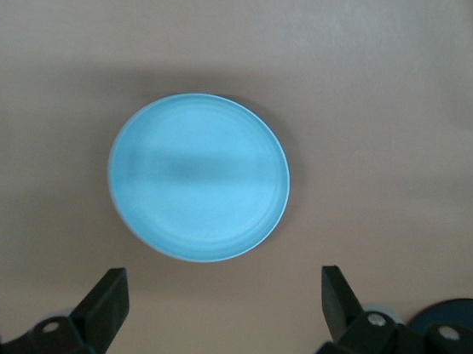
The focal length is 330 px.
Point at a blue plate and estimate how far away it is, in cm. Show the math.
Position in the image: (199, 170)
Opposite edges: (117, 137), (280, 218)
Apparent size = √((280 - 117)² + (218 - 137)²) = 182 px
Actual size ≈ 20.7 cm
Depth = focal length × actual size / apparent size = 330 × 20.7 / 182 = 37.5 cm
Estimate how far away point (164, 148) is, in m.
0.375
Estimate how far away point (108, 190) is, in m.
0.395
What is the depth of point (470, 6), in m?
0.320
